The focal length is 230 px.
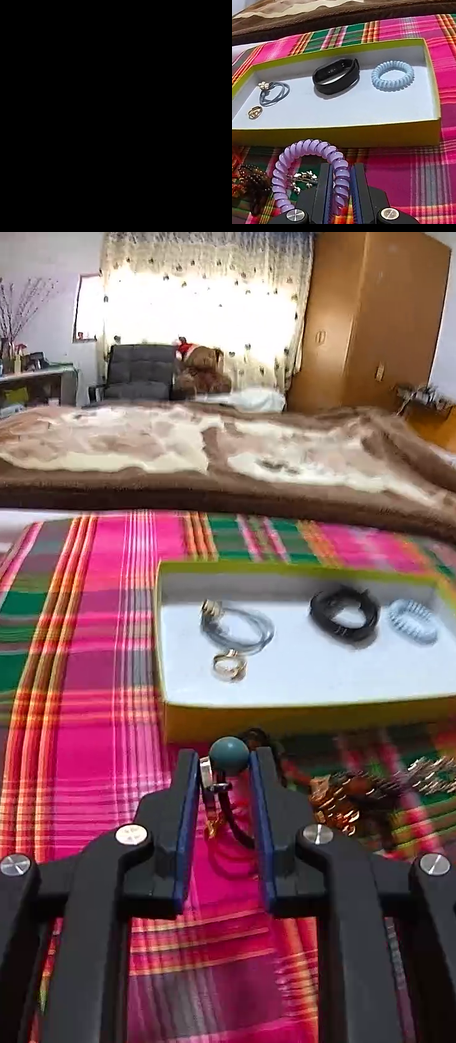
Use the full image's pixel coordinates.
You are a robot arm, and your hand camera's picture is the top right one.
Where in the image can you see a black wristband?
(336, 76)

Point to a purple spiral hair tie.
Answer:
[304, 161]

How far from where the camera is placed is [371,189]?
0.303ft

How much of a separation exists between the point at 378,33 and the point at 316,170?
277 millimetres

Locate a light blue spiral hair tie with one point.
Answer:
[393,74]

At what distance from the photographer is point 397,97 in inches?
9.83

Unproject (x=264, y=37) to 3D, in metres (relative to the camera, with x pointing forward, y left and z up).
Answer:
(0.650, 0.246, 0.233)

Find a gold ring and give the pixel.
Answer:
(255,112)

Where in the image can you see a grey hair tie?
(275, 91)

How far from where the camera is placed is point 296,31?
61.0 centimetres

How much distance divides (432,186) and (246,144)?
209mm

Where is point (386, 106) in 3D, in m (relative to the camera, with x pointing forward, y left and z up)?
(0.245, -0.047, 0.006)

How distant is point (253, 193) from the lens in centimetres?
19.9

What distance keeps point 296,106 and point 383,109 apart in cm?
11.4

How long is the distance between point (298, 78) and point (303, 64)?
2.3cm

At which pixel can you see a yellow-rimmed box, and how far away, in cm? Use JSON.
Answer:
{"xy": [327, 133], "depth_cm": 20.4}

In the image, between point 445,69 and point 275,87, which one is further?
point 275,87

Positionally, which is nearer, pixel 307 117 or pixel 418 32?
pixel 307 117

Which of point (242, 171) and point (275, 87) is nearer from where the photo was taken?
point (242, 171)

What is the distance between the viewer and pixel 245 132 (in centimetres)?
23.3

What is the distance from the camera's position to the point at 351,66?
291mm

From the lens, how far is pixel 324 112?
263 millimetres

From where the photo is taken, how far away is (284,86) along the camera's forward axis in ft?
1.083
